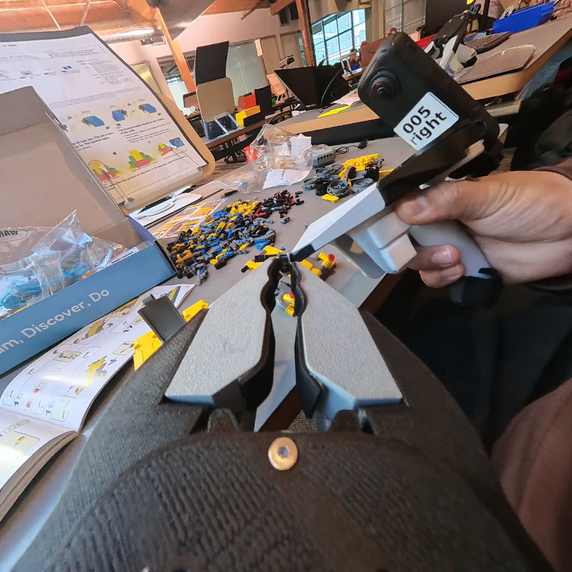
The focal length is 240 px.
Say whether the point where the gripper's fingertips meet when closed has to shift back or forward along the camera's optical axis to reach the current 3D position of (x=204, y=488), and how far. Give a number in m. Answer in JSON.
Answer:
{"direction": "back", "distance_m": 0.107}

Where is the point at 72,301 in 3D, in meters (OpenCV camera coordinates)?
(-0.258, 0.018, 0.290)

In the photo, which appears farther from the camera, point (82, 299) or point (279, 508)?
point (82, 299)

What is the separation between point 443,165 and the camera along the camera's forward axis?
137mm

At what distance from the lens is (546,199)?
0.465 feet

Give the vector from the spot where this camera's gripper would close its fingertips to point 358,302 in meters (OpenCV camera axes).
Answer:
(0.066, 0.030, 0.067)

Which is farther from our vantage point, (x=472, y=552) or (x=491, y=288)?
(x=491, y=288)

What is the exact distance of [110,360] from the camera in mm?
235

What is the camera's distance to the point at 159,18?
4.924m

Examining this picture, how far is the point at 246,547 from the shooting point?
3.9 centimetres

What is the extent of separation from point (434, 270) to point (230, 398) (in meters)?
0.181

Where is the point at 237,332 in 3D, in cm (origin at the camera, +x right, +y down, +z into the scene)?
(-1.7, 1.7, 8.4)

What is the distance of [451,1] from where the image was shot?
4.982 metres

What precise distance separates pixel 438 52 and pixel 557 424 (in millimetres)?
949

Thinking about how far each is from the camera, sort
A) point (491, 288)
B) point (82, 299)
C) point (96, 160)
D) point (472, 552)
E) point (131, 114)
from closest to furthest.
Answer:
1. point (472, 552)
2. point (491, 288)
3. point (82, 299)
4. point (96, 160)
5. point (131, 114)

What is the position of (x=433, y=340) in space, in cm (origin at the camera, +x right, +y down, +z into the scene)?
(16.4, 6.0, 26.7)

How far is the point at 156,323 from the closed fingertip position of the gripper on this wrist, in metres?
0.121

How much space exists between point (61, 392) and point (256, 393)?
0.250m

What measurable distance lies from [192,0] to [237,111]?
2336 mm

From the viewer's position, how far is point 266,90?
400.3 centimetres

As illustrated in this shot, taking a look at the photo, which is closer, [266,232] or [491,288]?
[491,288]

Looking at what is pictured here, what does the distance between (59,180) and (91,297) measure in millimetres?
322

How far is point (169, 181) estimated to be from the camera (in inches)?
23.07

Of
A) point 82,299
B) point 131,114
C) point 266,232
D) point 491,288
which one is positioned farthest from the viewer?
point 131,114

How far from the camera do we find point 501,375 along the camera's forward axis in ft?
0.732

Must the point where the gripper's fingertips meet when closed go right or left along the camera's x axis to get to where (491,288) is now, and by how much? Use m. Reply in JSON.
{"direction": "right", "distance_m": 0.153}

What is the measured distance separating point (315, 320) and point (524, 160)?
1159 millimetres
